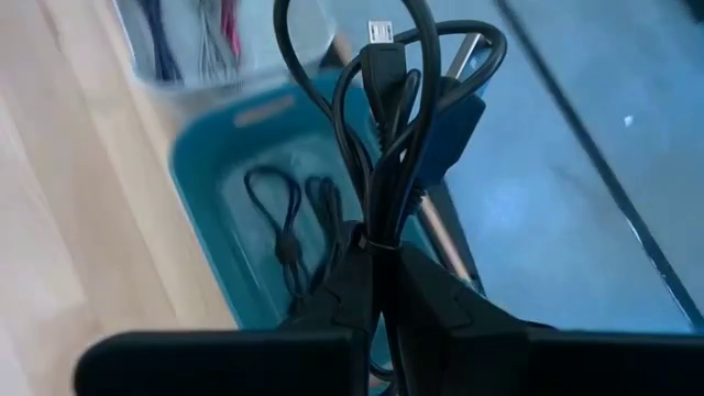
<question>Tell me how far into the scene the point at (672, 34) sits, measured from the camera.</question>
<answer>approximately 1.8m</answer>
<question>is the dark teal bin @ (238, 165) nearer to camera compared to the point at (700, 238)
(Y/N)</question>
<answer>Y</answer>
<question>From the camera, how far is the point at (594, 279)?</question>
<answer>approximately 1.4m</answer>
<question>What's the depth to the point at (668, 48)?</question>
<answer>approximately 1.7m</answer>
